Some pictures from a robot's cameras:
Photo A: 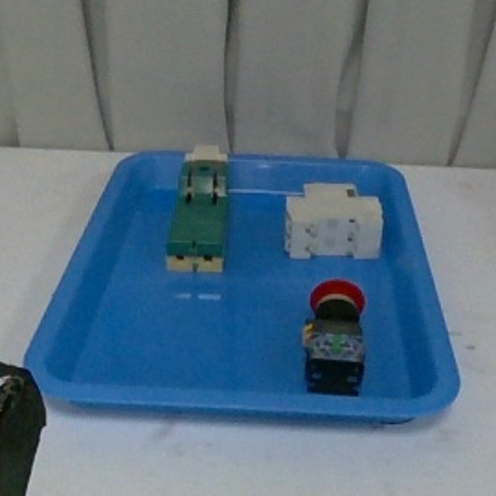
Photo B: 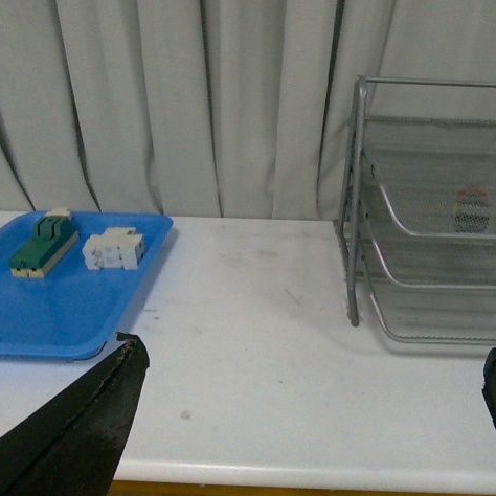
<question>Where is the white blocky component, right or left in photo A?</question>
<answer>right</answer>
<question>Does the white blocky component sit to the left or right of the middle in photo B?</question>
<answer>left</answer>
